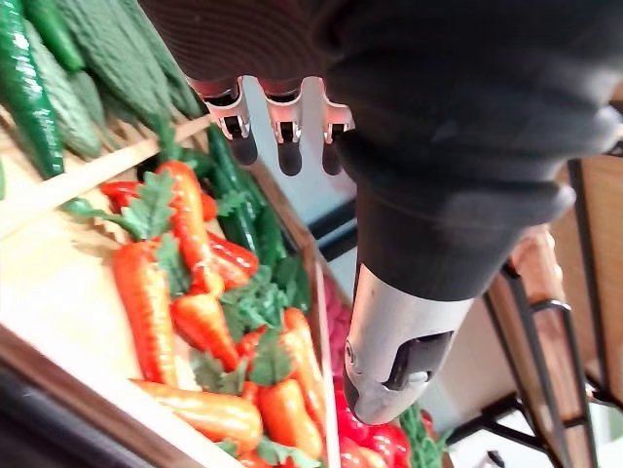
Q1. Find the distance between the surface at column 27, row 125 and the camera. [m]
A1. 0.219m

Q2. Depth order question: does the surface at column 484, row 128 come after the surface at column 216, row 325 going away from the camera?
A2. no

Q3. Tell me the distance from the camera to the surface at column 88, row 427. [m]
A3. 0.152m

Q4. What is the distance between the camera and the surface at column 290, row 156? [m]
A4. 0.191m

